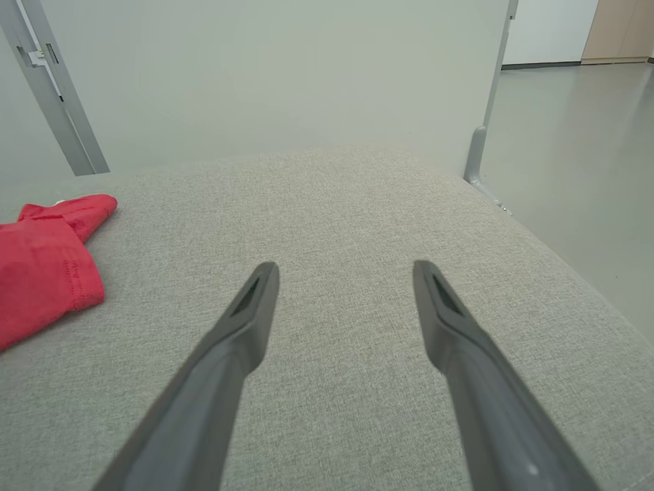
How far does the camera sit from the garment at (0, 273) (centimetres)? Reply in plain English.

It's 22.0 centimeters away.

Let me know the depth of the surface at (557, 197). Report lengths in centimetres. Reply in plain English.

Looks like 146.8 centimeters.

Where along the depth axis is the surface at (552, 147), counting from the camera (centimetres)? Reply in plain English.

It's roughly 194.9 centimeters from the lens.

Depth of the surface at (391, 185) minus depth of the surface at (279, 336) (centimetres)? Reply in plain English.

By about 16.4 centimeters.

